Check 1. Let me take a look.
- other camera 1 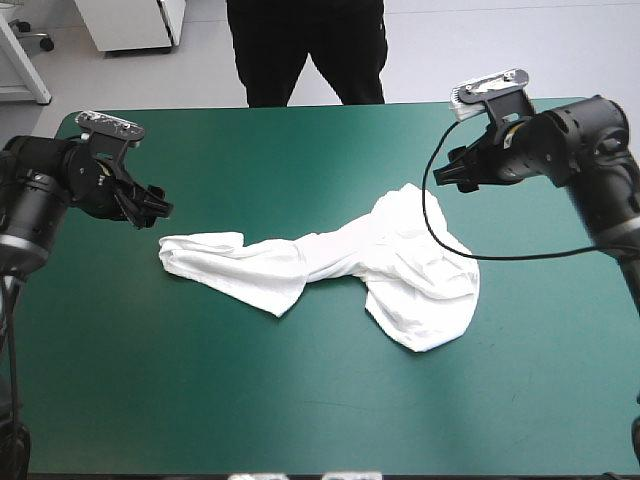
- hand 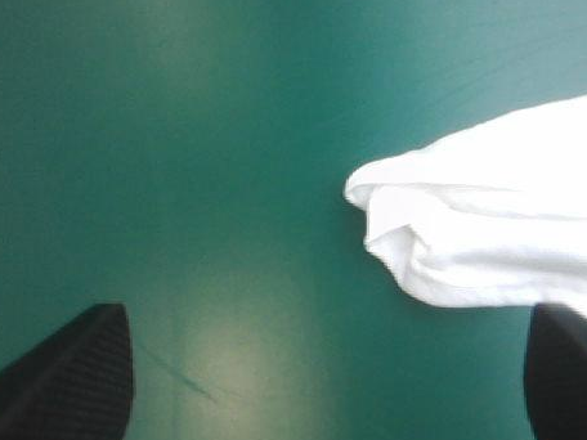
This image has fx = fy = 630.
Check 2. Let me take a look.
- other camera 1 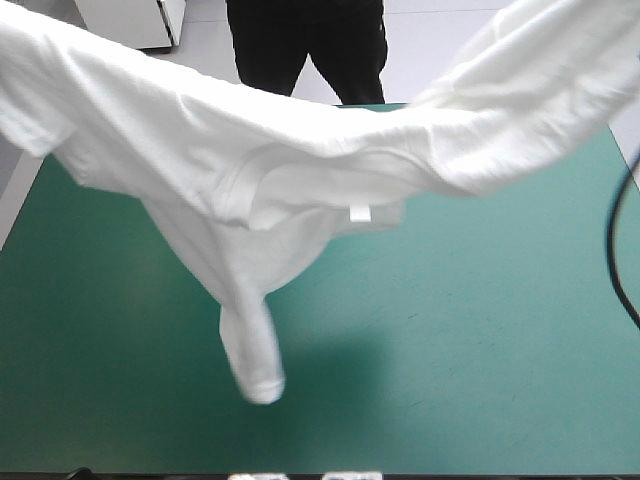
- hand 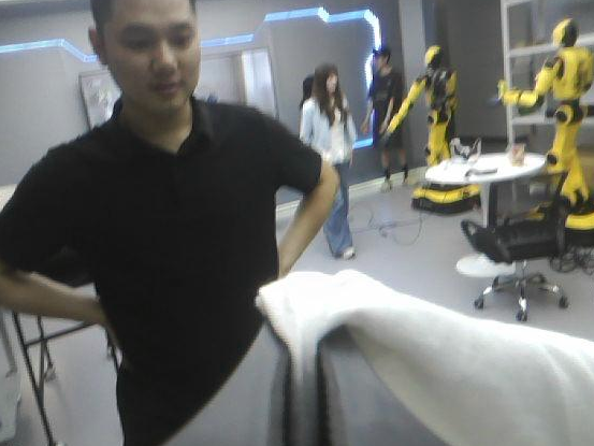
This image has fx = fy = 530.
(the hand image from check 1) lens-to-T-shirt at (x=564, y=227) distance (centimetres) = 28
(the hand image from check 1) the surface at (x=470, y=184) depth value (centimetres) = 30
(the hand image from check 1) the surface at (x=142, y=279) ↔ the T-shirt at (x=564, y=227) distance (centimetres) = 21
